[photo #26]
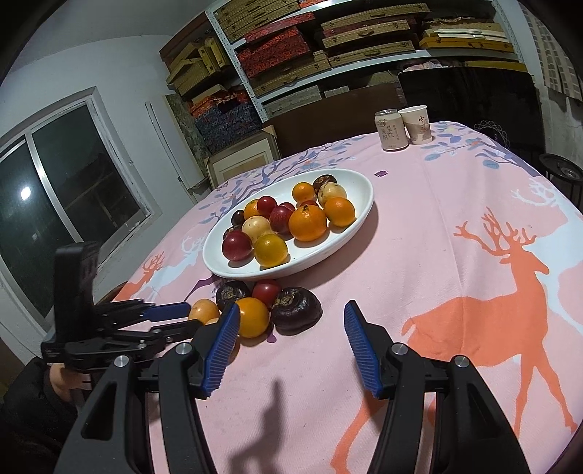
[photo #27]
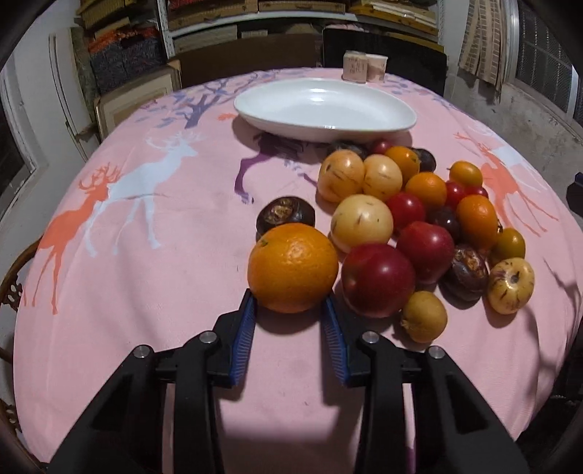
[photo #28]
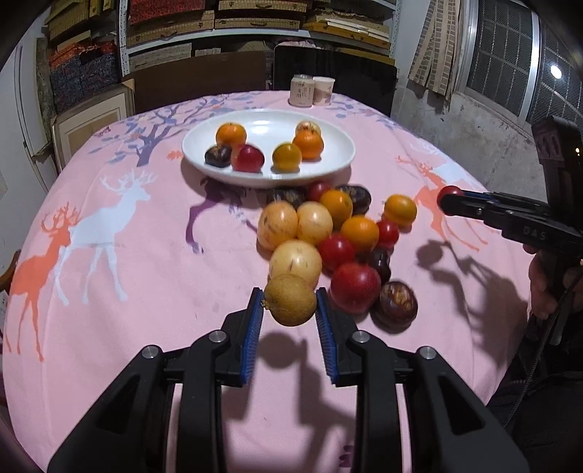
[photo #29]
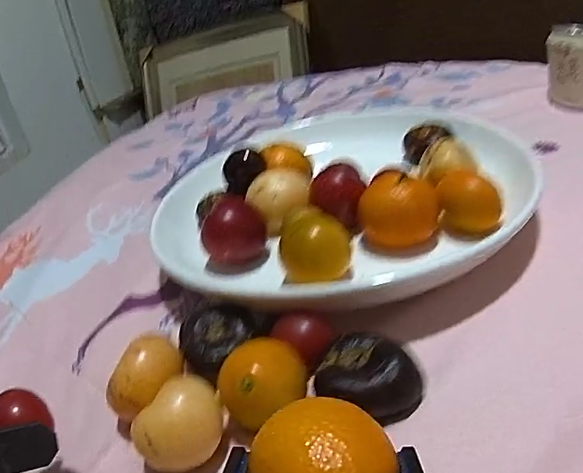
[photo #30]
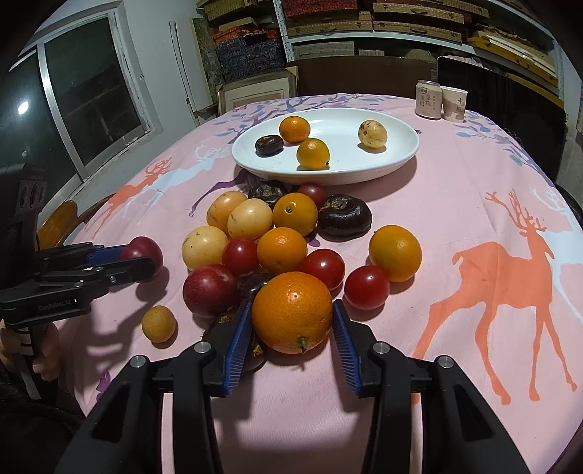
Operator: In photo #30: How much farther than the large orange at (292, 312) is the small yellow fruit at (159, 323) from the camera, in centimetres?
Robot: Something like 2.7cm.
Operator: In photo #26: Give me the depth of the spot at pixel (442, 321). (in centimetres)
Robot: Maybe 12.7cm.
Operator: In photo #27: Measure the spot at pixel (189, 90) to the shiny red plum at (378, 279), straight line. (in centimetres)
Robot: Estimated: 68.3cm.
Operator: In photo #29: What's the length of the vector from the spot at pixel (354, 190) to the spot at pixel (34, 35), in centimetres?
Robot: About 152.4cm.
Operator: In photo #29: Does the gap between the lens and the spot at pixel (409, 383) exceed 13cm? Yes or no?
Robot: yes
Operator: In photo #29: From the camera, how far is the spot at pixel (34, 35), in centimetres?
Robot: Depth: 133.2cm.
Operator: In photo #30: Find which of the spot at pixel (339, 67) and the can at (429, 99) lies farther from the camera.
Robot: It would be the spot at pixel (339, 67).
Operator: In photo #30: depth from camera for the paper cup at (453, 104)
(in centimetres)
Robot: Close to 33.0cm.
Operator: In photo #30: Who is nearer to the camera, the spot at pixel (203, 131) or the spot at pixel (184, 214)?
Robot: The spot at pixel (184, 214) is closest.
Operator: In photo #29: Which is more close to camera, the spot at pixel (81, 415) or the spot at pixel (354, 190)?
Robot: The spot at pixel (81, 415) is closest.
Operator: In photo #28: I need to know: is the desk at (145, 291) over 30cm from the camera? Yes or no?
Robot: no
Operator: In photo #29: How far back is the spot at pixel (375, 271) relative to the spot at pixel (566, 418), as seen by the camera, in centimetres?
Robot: The gap is 10.6cm.
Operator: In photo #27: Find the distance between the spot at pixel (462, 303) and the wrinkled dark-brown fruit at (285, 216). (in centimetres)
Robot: My estimate is 13.7cm.
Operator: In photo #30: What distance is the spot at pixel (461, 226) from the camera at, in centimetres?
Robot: I'd say 16.2cm.
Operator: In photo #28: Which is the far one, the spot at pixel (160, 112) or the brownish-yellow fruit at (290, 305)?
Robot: The spot at pixel (160, 112) is further.
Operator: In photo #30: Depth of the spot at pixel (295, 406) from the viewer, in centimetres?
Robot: Depth: 10.3cm.
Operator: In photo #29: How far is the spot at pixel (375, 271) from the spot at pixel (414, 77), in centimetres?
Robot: ~44.8cm
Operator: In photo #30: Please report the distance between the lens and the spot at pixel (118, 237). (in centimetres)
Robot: Its depth is about 24.8cm.
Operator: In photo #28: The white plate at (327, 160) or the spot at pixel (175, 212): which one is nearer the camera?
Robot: the spot at pixel (175, 212)
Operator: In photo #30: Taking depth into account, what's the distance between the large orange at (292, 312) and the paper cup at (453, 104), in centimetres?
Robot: roughly 55.9cm
